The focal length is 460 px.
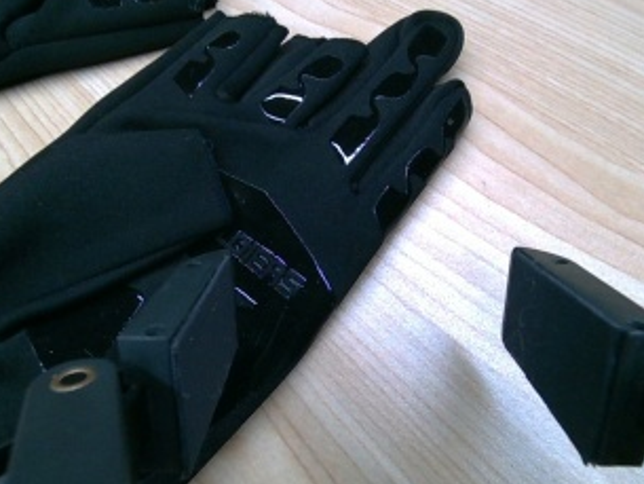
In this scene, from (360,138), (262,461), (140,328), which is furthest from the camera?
(360,138)

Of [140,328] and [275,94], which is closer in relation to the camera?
[140,328]

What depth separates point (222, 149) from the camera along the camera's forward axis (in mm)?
141

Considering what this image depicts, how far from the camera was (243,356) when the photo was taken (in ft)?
0.382

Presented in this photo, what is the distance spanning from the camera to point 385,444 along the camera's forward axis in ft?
0.358

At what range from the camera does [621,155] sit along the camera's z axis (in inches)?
5.93

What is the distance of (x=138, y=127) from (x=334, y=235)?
0.071 meters

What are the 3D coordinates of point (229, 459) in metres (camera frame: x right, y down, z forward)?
(-0.022, 0.052, 0.108)

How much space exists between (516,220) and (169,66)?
127mm

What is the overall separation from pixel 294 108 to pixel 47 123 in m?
0.087

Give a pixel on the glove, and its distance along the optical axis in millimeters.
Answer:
[96,206], 110 millimeters

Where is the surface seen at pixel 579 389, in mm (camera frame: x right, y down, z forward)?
(42, 24, 73)

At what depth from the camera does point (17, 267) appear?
11.5 cm

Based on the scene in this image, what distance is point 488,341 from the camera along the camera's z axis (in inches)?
4.78

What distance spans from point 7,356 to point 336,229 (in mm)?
82

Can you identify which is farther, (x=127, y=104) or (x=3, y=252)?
(x=127, y=104)

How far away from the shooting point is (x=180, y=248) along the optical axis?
0.371ft

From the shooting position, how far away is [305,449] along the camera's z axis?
0.109m
